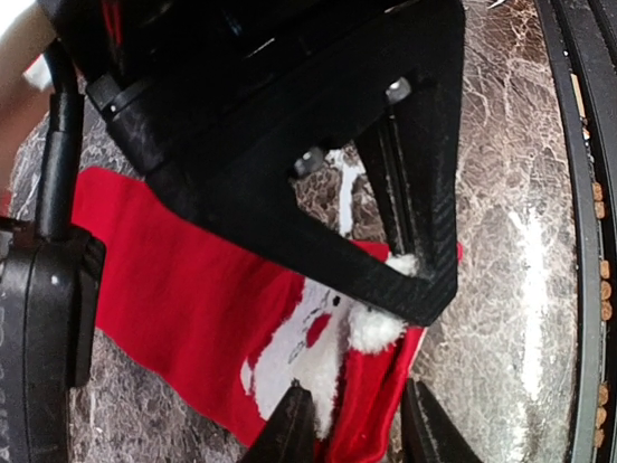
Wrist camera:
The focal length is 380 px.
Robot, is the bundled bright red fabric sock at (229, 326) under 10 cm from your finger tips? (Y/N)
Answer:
Y
